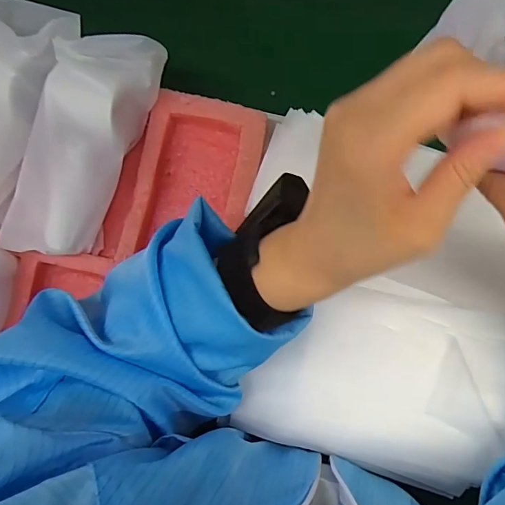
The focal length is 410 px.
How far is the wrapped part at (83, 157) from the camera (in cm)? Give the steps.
Edges: (116, 33), (52, 255)
Actual size ≈ 18.8 cm
Size in the image = √((116 − 52)² + (255 − 33)²) = 231 px
Distance = focal length × actual size ÷ size in the image = 410 × 18.8 ÷ 231 = 33.4 cm
